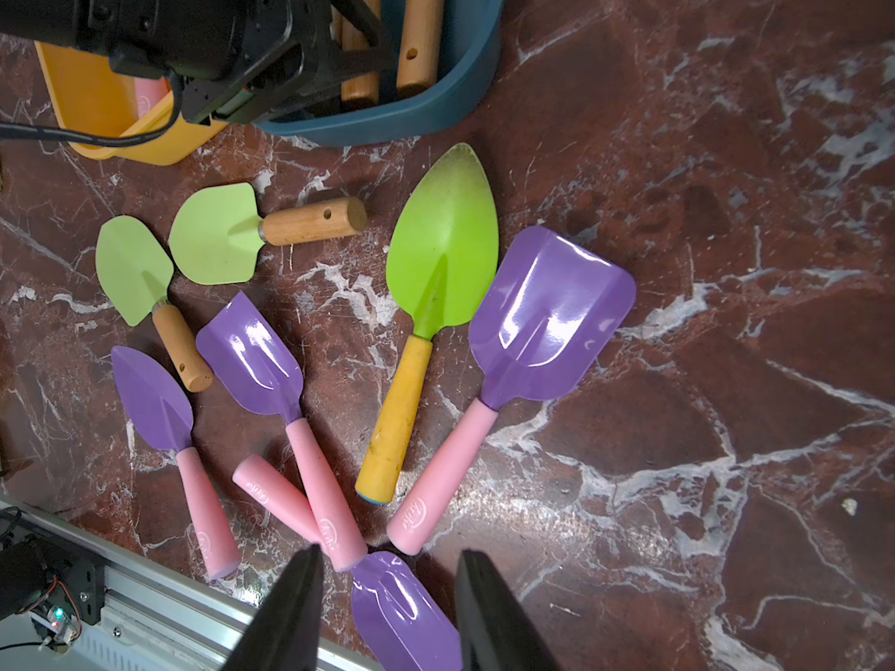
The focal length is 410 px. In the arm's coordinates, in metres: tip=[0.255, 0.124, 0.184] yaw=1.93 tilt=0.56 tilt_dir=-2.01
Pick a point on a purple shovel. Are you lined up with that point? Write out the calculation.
Purple shovel: pixel (548, 310)
Where the gripper would land: (499, 406)
Error right in the picture ≈ 0.026 m
Error up in the picture ≈ 0.055 m
Picture right, in the arm's axes = (cos(yaw), sin(yaw)) = (cos(1.93), sin(1.93)) = (-0.352, 0.936)
Picture up, in the arm's axes = (-sin(yaw), cos(yaw)) = (-0.936, -0.352)
Move = error right × picture right + error up × picture up = 0.026 × (-0.352, 0.936) + 0.055 × (-0.936, -0.352) = (-0.061, 0.005) m
New position = tip + move = (0.255, 0.124) + (-0.061, 0.005) = (0.194, 0.129) m
Length of the move = √((-0.061)² + 0.005²) = 0.061 m
Lined up (within 0.02 m)? 0.061 ≥ 0.02, so no
